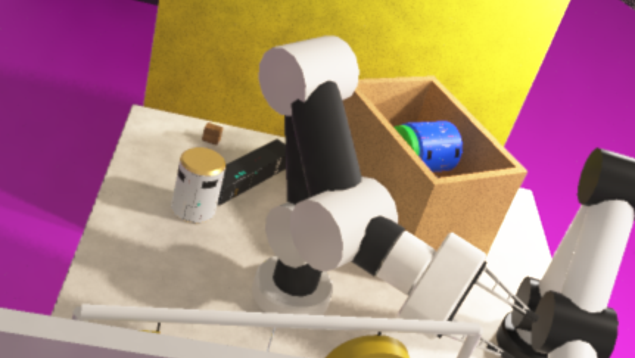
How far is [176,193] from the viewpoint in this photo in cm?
142.6

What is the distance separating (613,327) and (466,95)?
3.076 feet

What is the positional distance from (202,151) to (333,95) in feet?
1.175

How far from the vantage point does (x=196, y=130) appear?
1660 mm

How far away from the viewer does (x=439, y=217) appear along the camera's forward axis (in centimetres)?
137.5

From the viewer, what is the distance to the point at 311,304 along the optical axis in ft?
4.287

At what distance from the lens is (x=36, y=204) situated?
2316mm

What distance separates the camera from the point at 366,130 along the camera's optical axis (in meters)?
1.465

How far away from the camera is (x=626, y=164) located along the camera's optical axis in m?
1.146

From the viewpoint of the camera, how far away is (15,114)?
2601mm

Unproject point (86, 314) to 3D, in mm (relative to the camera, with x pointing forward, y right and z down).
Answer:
(782, -206, 121)

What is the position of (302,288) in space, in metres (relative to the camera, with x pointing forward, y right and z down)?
(1.303, -0.021, 0.167)

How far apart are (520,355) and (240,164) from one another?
1.947 ft

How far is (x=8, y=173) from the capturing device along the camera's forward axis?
2.387 metres

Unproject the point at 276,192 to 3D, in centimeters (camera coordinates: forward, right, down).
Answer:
(156.5, -7.4, 2.4)
